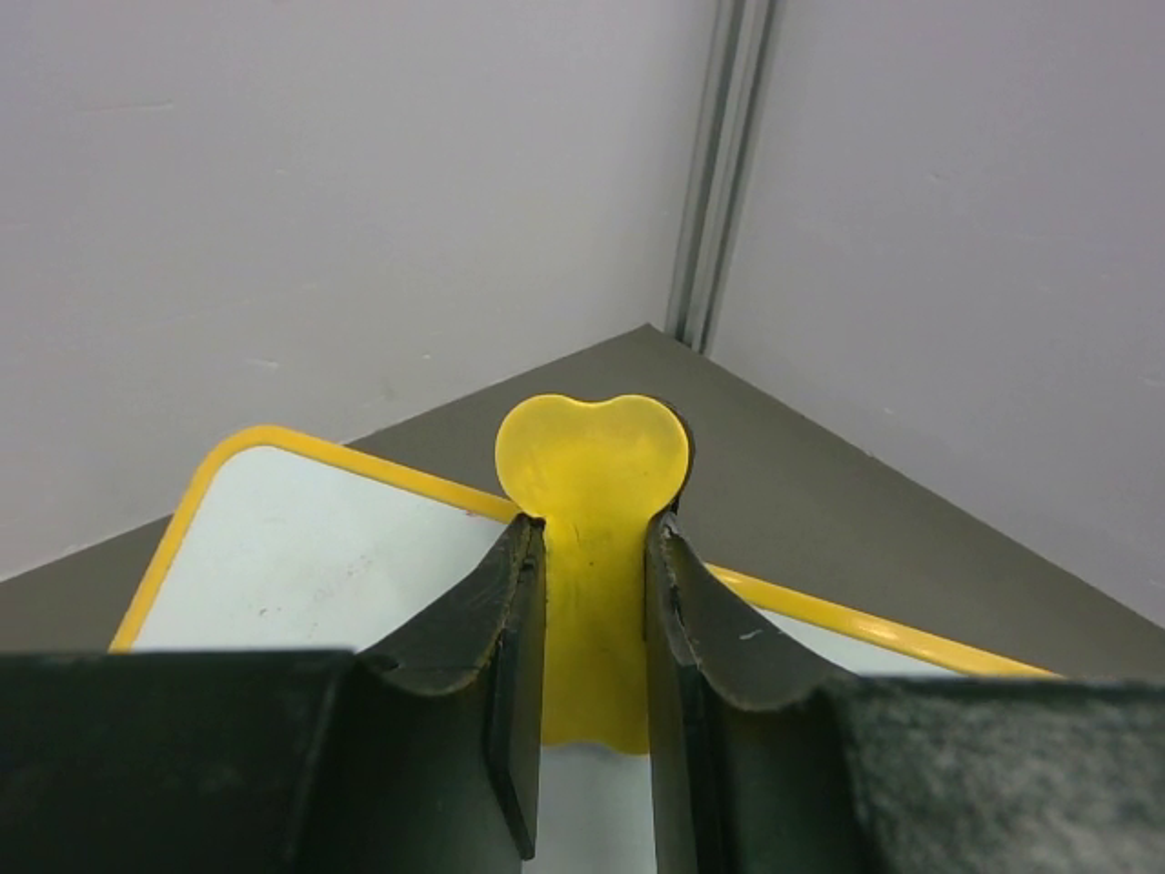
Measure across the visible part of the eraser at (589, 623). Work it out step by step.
Real size ≈ 6.5 cm
Edges: (587, 742), (594, 404)
Size in the image = √((594 - 587)² + (742 - 404)²) = 338 px
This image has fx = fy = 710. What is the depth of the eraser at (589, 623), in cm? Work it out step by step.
Distance = focal length × real size / size in the image = 710 × 6.5 / 338 = 13.7 cm
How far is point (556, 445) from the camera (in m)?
0.13
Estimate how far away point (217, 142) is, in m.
0.29
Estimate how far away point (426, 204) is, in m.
0.37
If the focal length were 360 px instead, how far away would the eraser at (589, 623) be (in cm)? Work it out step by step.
Distance = focal length × real size / size in the image = 360 × 6.5 / 338 = 6.9 cm
